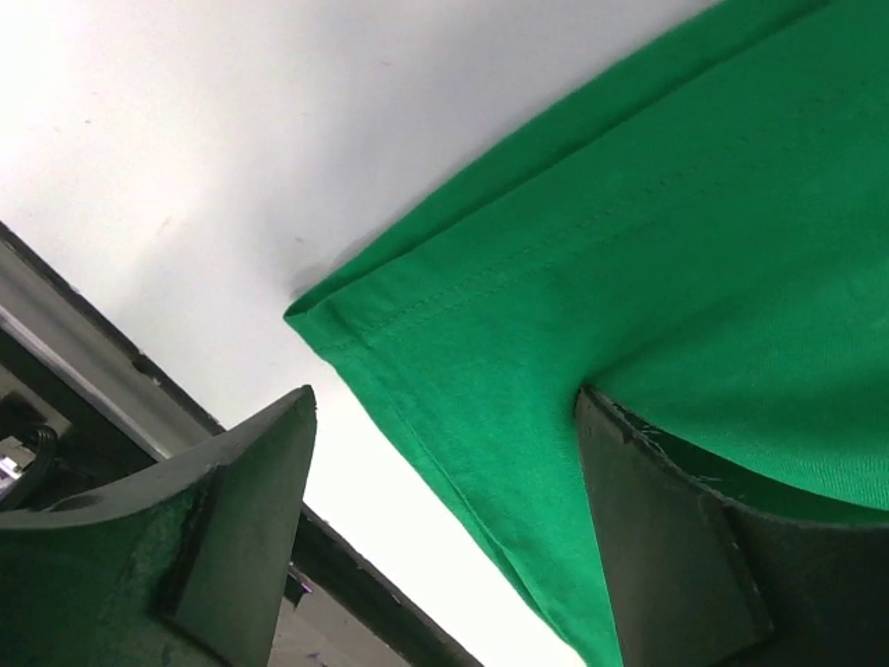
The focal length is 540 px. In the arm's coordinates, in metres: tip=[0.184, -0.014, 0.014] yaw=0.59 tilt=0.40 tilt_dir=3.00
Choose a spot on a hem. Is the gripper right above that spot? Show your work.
Hem: pixel (413, 434)
Spot straight below the gripper: (446, 383)
Offset right in the image ≈ -0.011 m
Offset up in the image ≈ -0.023 m
Image right, in the arm's axes = (cos(yaw), sin(yaw)) = (cos(0.59), sin(0.59)) = (0.831, 0.556)
Image up, in the arm's axes = (-sin(yaw), cos(yaw)) = (-0.556, 0.831)
Move = offset right × image right + offset up × image up = -0.011 × (0.831, 0.556) + (-0.023) × (-0.556, 0.831) = (0.004, -0.025) m
New position = tip + move = (0.184, -0.014) + (0.004, -0.025) = (0.188, -0.039) m
Length of the move = √(0.004² + (-0.025)²) = 0.025 m
Lined up (within 0.02 m)? 0.025 ≥ 0.02, so no
